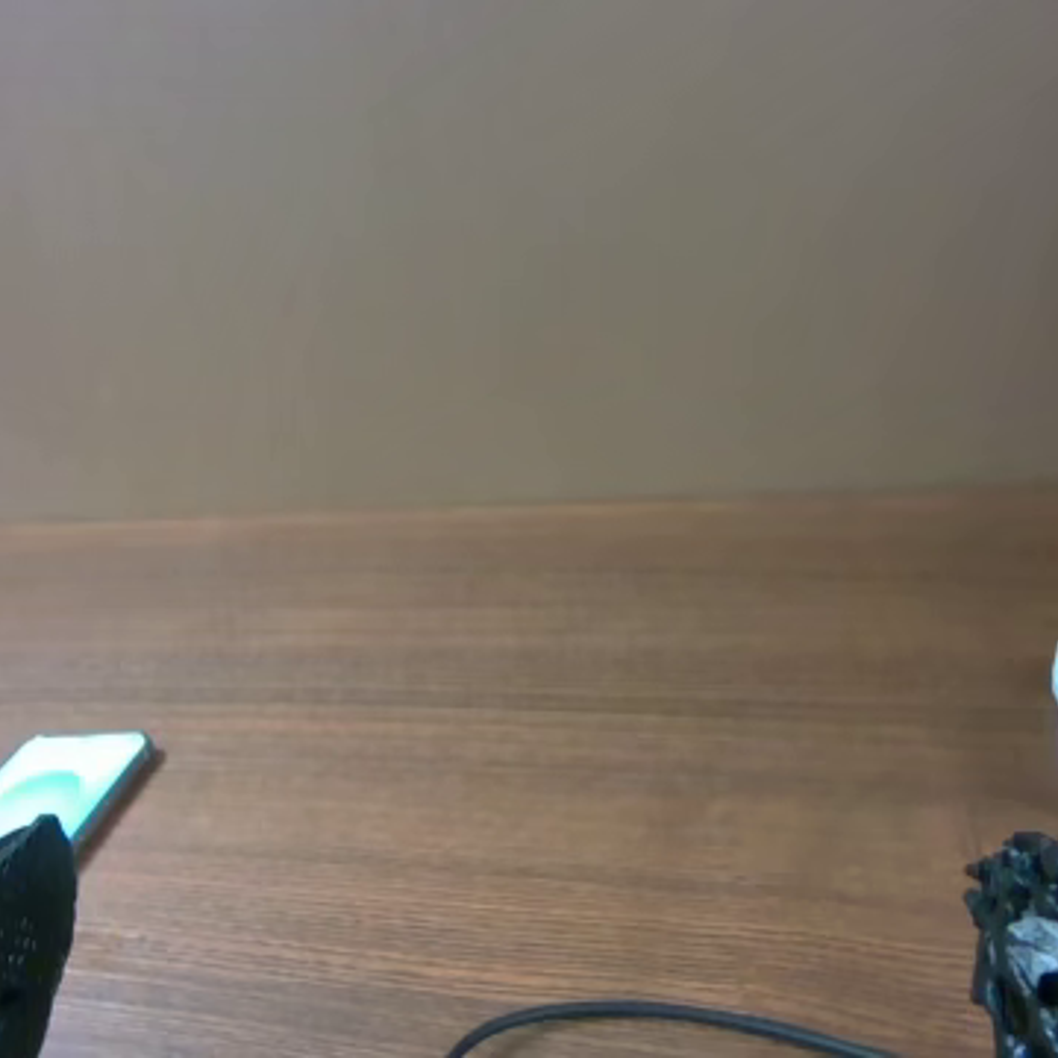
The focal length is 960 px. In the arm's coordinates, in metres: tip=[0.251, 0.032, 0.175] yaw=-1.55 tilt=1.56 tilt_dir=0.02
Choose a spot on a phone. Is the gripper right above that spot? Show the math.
Phone: at (69, 774)
Going straight down, the gripper lands: below the image
Error right in the image: about -0.230 m
Error up in the image: about 0.263 m
Image right, in the arm's axes = (cos(yaw), sin(yaw)) = (cos(-1.55), sin(-1.55)) = (0.021, -1.000)
Image up, in the arm's axes = (-sin(yaw), cos(yaw)) = (1.000, 0.021)
Move = error right * image right + error up * image up = -0.230 * (0.021, -1.000) + 0.263 * (1.000, 0.021) = (0.258, 0.236) m
New position = tip + move = (0.251, 0.032) + (0.258, 0.236) = (0.509, 0.268) m
Length of the move = sqrt(0.258^2 + 0.236^2) = 0.350 m
Lined up (within 0.02 m)? 0.350 >= 0.02, so no
